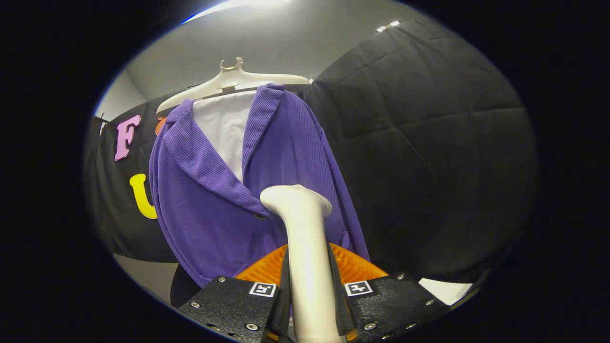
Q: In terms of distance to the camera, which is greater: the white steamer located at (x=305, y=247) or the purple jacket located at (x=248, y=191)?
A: The purple jacket, I'd say.
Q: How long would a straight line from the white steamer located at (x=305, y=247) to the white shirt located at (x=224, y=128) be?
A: I'd say 25.3 cm.
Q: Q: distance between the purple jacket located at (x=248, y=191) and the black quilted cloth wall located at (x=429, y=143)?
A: I'd say 55.9 cm.
